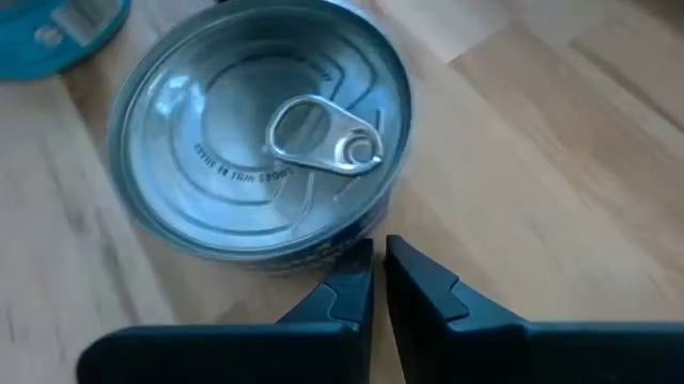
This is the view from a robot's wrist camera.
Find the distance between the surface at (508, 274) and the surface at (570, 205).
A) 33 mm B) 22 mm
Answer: A) 33 mm
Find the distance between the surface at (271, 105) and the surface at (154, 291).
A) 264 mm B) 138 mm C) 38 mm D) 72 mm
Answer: D) 72 mm
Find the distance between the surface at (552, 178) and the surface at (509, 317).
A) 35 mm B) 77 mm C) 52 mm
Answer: B) 77 mm
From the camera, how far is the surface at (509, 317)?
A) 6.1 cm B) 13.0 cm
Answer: A) 6.1 cm
